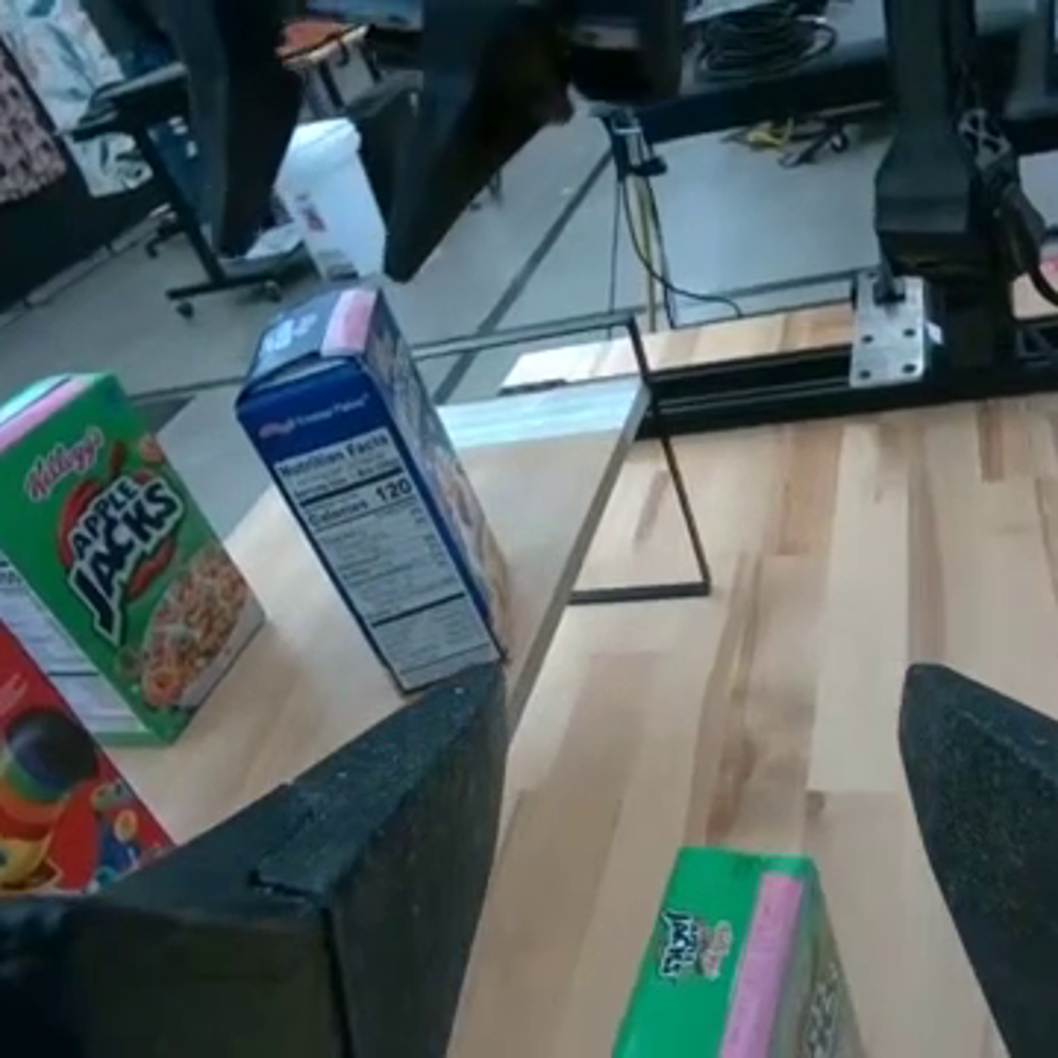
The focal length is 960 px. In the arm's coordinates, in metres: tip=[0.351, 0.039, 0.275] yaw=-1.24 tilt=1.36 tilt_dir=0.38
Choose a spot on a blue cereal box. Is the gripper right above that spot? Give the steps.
Blue cereal box: pixel (339, 421)
Where the gripper would land: below the image
Gap right in the image ≈ -0.100 m
Gap up in the image ≈ 0.169 m
Image right, in the arm's axes = (cos(yaw), sin(yaw)) = (cos(-1.24), sin(-1.24)) = (0.325, -0.946)
Image up, in the arm's axes = (-sin(yaw), cos(yaw)) = (0.946, 0.325)
Move = gap right × image right + gap up × image up = -0.100 × (0.325, -0.946) + 0.169 × (0.946, 0.325) = (0.127, 0.150) m
New position = tip + move = (0.351, 0.039) + (0.127, 0.150) = (0.478, 0.189) m
Length of the move = √(0.127² + 0.150²) = 0.197 m
Lined up (within 0.02 m)? 0.197 ≥ 0.02, so no
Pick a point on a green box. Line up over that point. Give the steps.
Green box: pixel (739, 997)
Where the gripper would land: below the image
Gap right in the image ≈ -0.020 m
Gap up in the image ≈ 0.058 m
Image right, in the arm's axes = (cos(yaw), sin(yaw)) = (cos(-1.24), sin(-1.24)) = (0.325, -0.946)
Image up, in the arm's axes = (-sin(yaw), cos(yaw)) = (0.946, 0.325)
Move = gap right × image right + gap up × image up = -0.020 × (0.325, -0.946) + 0.058 × (0.946, 0.325) = (0.048, 0.038) m
New position = tip + move = (0.351, 0.039) + (0.048, 0.038) = (0.399, 0.077) m
Length of the move = √(0.048² + 0.038²) = 0.061 m
Lined up before moving (within 0.02 m)? 0.061 ≥ 0.02, so no
